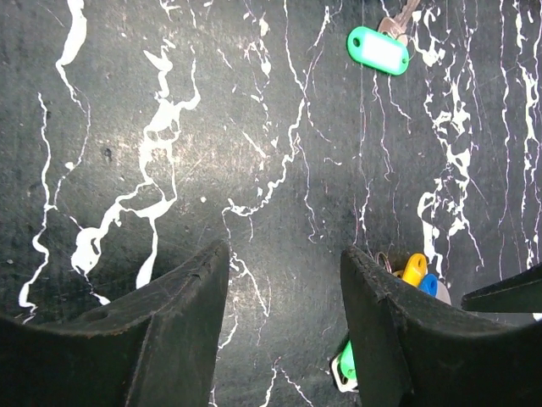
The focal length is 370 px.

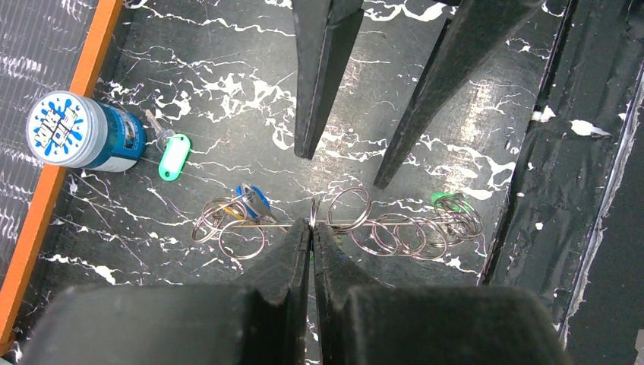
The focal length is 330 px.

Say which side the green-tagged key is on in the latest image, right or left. left
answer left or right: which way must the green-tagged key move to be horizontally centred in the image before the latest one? left
